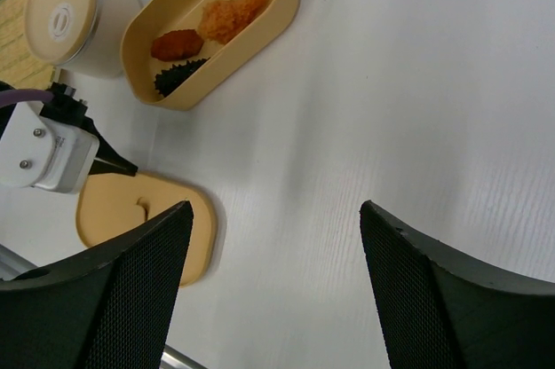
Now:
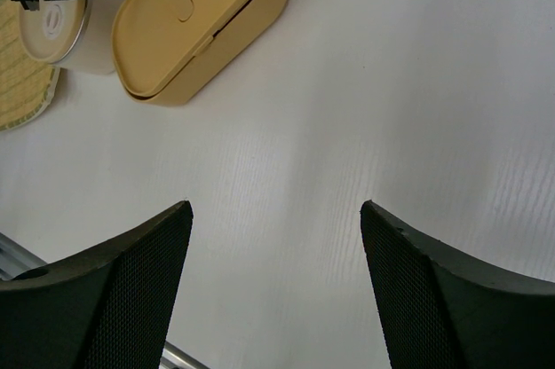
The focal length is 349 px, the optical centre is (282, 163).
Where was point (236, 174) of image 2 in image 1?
[240, 177]
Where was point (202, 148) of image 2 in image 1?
[205, 151]
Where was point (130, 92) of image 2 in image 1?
[137, 94]
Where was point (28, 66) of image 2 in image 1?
[25, 67]
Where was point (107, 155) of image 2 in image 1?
hidden
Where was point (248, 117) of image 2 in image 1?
[253, 122]
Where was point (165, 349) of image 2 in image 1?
[164, 350]
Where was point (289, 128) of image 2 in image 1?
[294, 133]
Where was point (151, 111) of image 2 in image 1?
[154, 114]
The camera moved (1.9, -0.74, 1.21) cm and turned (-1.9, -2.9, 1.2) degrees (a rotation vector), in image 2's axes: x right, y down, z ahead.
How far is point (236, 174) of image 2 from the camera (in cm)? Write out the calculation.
In image 1: (240, 177)
Lens distortion: small
Corrected for the turn = (240, 177) rotated by (1.9, 2.9, -1.2) degrees = (258, 166)
Parallax in x = 258 - 236 = 22 px
Pixels from centre = 258 - 282 = -24 px
Depth = (focal length * move right - pixels from centre * move ahead) / parallax = (349 * 1.9 - (-24) * 1.21) / 22 = (663.1 - (-29.04)) / 22 = 692.14 / 22 = 31.5 cm
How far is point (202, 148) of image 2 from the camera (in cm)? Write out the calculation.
In image 1: (205, 151)
Lens distortion: small
Corrected for the turn = (205, 151) rotated by (1.9, 2.9, -1.2) degrees = (223, 141)
Parallax in x = 223 - 202 = 21 px
Pixels from centre = 223 - 282 = -59 px
Depth = (focal length * move right - pixels from centre * move ahead) / parallax = (349 * 1.9 - (-59) * 1.21) / 21 = (663.1 - (-71.39)) / 21 = 734.49 / 21 = 35.0 cm
